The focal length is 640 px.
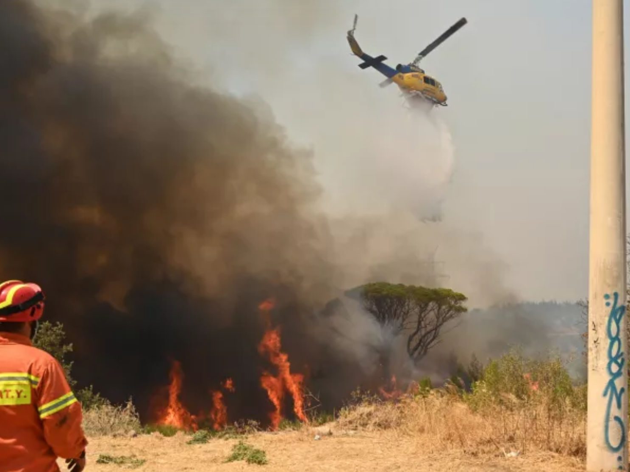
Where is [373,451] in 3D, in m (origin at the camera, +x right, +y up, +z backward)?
(0.91, -3.34, -9.92)

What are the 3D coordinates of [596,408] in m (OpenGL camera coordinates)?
(3.49, -2.14, -7.94)

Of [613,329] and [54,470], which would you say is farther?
[613,329]

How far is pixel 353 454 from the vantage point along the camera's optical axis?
9.72 meters

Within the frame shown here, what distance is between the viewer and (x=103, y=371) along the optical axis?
99.6 feet

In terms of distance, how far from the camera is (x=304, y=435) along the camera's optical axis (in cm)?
1170

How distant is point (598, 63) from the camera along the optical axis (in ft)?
27.5

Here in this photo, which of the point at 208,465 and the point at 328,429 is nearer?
the point at 208,465

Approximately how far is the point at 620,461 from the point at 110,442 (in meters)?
8.47

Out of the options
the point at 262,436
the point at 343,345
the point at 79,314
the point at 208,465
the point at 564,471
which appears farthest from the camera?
the point at 343,345

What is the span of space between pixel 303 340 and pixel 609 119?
32750 mm

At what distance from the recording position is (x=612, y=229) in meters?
8.11

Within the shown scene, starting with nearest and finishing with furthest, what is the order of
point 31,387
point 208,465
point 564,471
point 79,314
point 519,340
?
point 31,387 → point 564,471 → point 208,465 → point 79,314 → point 519,340

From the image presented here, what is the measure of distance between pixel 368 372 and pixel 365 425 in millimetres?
31488

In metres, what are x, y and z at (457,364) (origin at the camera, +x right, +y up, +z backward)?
(10.77, -9.75, -48.56)

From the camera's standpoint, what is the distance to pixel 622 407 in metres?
7.90

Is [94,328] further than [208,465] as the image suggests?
Yes

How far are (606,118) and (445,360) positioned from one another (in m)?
41.6

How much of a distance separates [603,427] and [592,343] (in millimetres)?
1022

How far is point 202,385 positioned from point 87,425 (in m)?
19.4

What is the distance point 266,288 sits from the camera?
3895cm

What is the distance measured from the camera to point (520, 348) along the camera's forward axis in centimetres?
2031

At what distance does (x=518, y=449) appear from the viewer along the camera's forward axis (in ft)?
29.2
